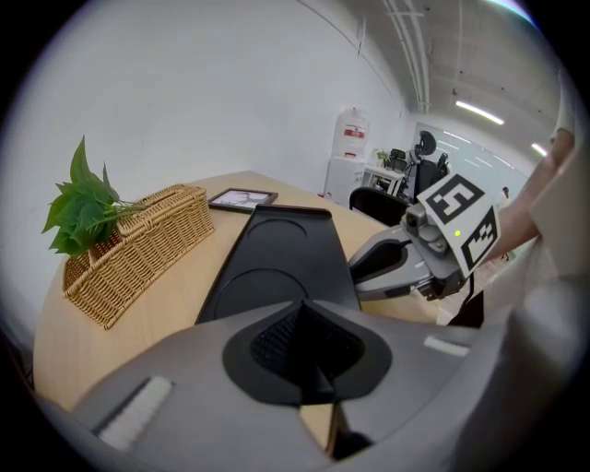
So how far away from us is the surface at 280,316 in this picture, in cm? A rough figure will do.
8 centimeters
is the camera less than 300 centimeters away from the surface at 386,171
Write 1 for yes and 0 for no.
1
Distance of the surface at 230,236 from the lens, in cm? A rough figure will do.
29 centimeters
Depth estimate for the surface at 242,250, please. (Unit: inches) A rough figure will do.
6 inches
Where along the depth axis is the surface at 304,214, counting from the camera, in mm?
243 millimeters
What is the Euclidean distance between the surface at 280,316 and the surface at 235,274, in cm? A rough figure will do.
8 centimeters
